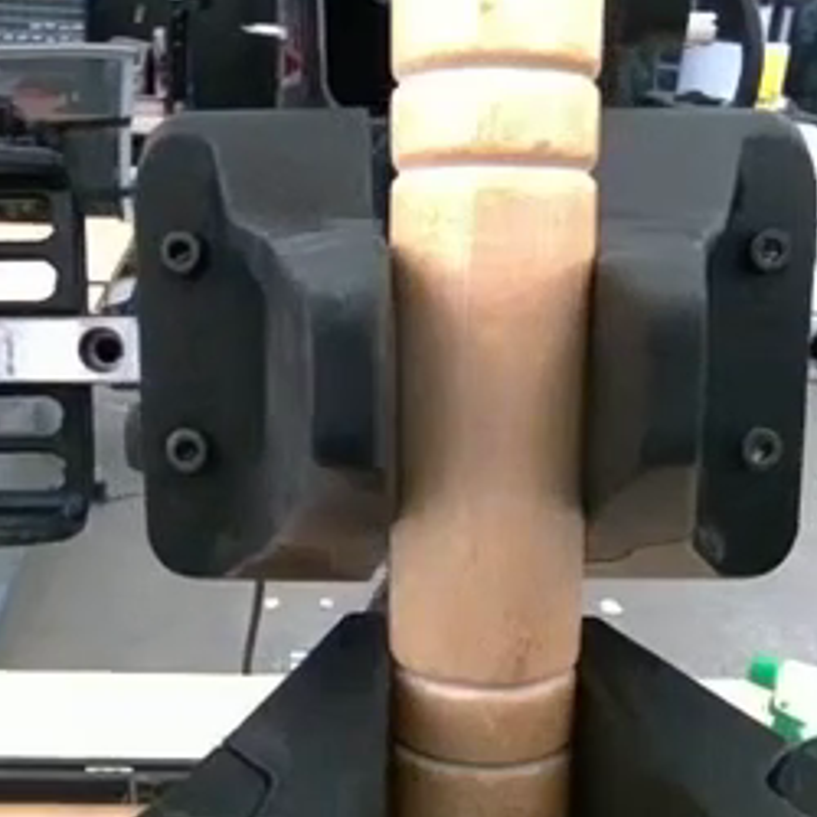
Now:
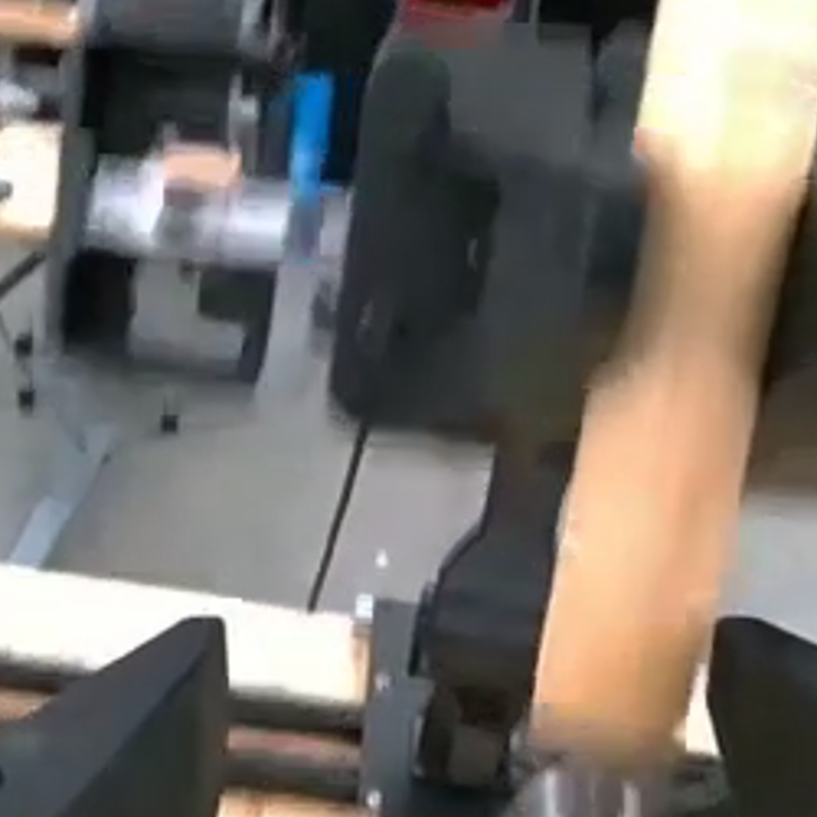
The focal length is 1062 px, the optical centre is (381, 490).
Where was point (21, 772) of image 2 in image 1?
on the gripper
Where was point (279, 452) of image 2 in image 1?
hidden
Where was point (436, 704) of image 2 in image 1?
hidden
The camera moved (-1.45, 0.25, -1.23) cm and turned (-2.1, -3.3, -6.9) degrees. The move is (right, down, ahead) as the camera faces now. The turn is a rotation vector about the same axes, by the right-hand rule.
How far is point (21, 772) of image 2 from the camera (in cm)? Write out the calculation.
In image 1: it moves with the camera, so can't triangulate
Estimated depth ~ 7.2 cm
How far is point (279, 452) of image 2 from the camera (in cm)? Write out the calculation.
In image 1: hidden, so can't triangulate
Estimated depth ~ 285.4 cm
